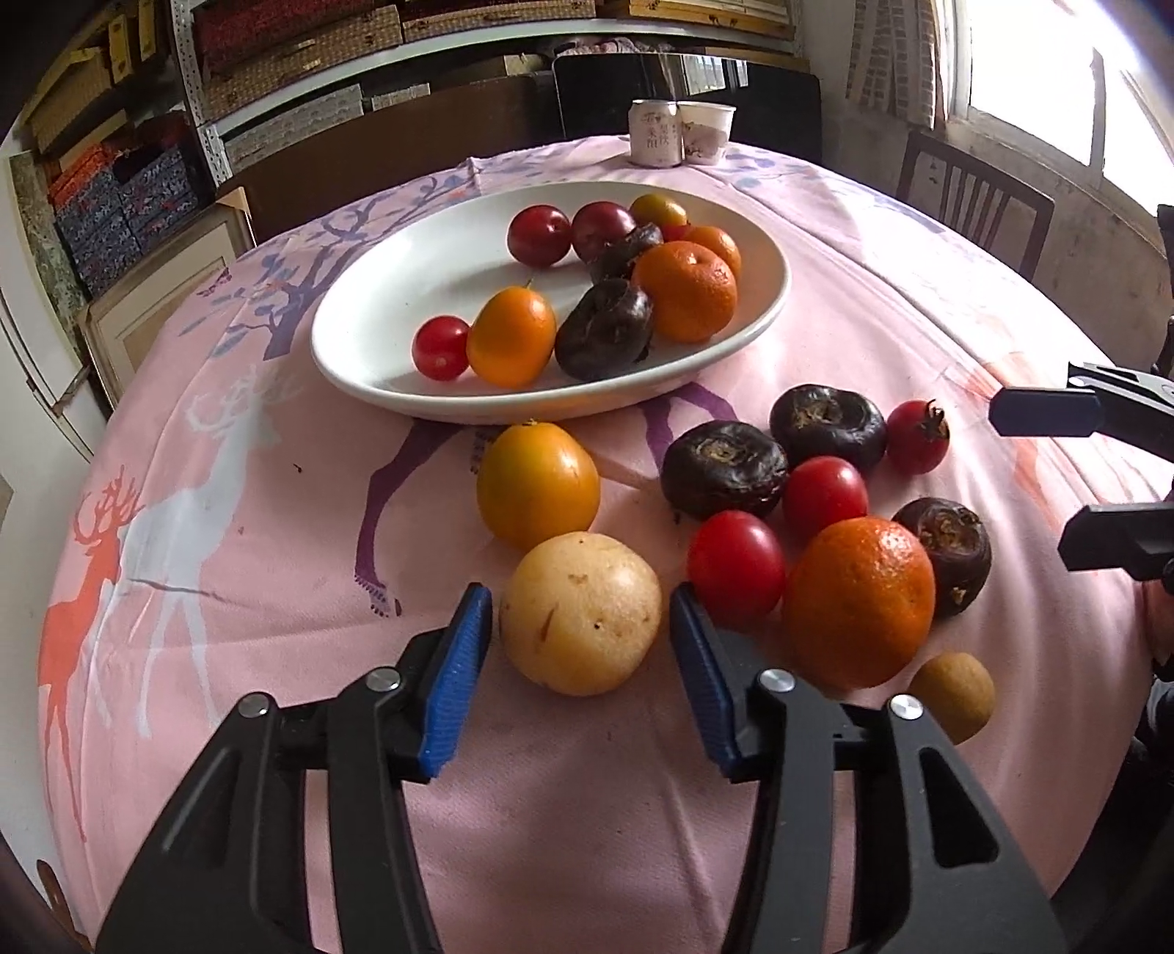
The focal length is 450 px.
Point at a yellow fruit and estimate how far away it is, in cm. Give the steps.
Location: (536, 478)
Edge pixels: (477, 503), (592, 462)
Size in the image = √((592 − 477)² + (503 − 462)²) = 122 px
True size ≈ 3.6 cm
Depth = focal length × true size ÷ size in the image = 450 × 3.6 ÷ 122 = 13.3 cm
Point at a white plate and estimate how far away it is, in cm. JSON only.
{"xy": [446, 263], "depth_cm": 27.0}
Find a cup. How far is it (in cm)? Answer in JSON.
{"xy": [706, 124], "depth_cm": 40.4}
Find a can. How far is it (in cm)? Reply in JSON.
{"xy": [654, 127], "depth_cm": 40.7}
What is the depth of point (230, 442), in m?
0.196
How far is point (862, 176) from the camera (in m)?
1.073
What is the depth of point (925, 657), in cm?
10.1
